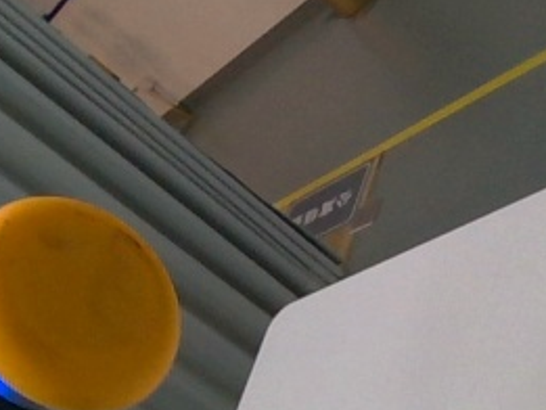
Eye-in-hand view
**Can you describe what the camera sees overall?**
A round yellow-orange object fills the lower left, in front of grey-green ridged material. A plain white surface with a rounded corner takes up the lower right. Behind them is a grey floor with a yellow line across it, a dark sign or label with light lettering, and part of a pale wall or panel.

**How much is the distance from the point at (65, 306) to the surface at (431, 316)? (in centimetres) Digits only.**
55.3

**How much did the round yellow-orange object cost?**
The photo doesn't show its price, so I can't tell.

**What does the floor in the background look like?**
It's a plain grey floor with a yellow line running across it.

